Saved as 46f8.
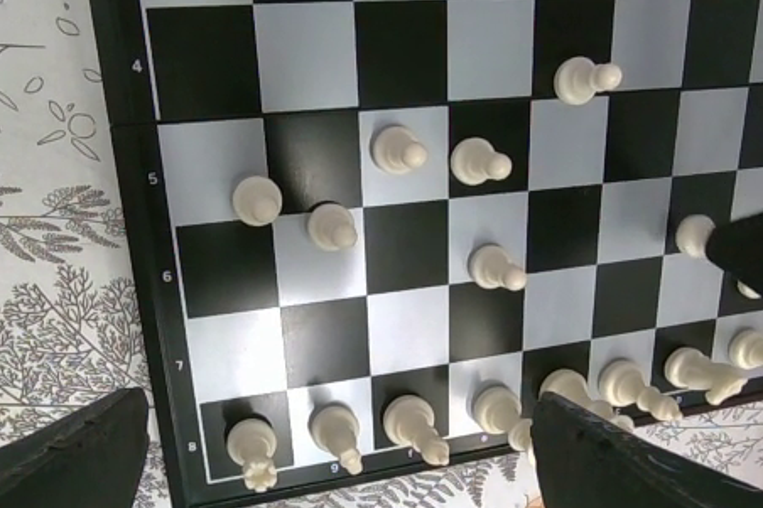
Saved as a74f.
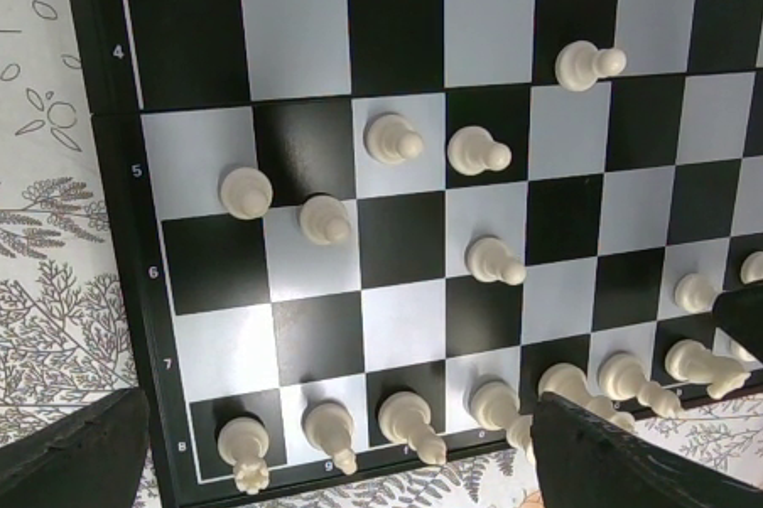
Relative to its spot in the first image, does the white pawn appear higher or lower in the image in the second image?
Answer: Lower
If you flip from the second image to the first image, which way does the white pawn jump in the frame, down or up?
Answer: Up
